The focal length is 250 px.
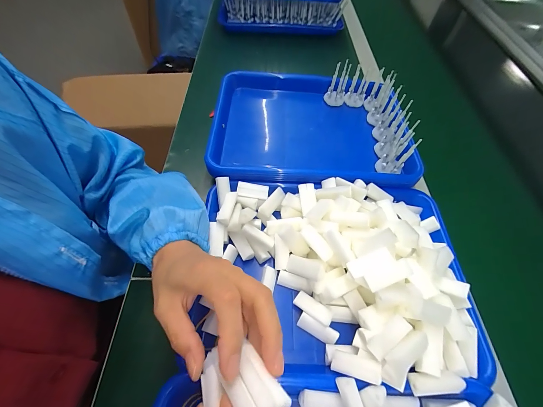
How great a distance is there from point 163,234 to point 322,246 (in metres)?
0.175

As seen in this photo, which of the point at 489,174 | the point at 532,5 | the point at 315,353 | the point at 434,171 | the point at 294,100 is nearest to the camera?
the point at 315,353

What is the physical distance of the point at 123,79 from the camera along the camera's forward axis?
2.571 feet

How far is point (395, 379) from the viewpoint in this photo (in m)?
0.226

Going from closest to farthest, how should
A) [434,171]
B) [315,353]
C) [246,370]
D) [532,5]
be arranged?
1. [246,370]
2. [315,353]
3. [532,5]
4. [434,171]

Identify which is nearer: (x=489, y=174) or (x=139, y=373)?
(x=139, y=373)

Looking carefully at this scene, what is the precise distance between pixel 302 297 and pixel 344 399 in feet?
0.327

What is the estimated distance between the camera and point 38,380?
19.7cm

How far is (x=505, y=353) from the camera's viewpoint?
1.916 ft

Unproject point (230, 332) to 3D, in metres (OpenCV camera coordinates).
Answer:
(-0.026, 0.082, 0.162)

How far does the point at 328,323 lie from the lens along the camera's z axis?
282 millimetres

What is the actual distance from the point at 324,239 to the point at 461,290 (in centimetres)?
15.6

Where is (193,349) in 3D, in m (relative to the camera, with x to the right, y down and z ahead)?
(-0.057, 0.106, 0.186)

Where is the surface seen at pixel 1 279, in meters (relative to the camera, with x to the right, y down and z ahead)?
(-0.187, 0.053, 0.177)

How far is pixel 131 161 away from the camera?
1.115 feet

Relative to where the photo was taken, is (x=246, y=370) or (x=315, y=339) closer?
(x=246, y=370)

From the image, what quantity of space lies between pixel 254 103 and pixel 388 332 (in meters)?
0.428

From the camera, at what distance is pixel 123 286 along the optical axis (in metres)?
0.318

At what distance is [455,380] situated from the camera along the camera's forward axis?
240 millimetres

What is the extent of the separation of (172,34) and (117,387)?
1.270 meters

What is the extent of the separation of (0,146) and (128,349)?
0.251 metres

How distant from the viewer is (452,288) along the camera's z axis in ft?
0.924

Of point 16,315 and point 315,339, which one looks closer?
point 16,315
